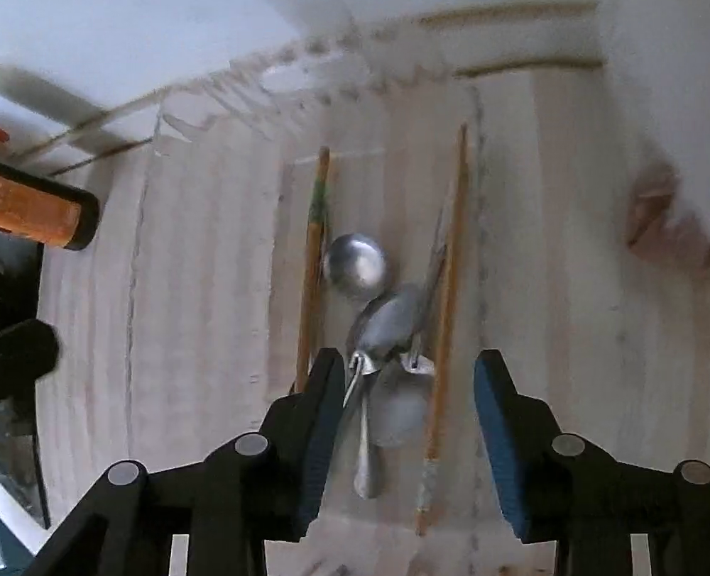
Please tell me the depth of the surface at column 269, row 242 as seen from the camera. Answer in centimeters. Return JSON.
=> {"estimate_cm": 29.3}
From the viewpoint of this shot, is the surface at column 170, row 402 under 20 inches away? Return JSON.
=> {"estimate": true}
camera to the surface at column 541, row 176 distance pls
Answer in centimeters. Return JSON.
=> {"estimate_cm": 22.5}
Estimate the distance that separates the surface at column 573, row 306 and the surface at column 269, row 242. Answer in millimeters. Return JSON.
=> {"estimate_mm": 196}
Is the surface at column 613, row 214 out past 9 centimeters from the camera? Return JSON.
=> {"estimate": true}
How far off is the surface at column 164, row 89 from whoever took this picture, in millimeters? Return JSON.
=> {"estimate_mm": 301}
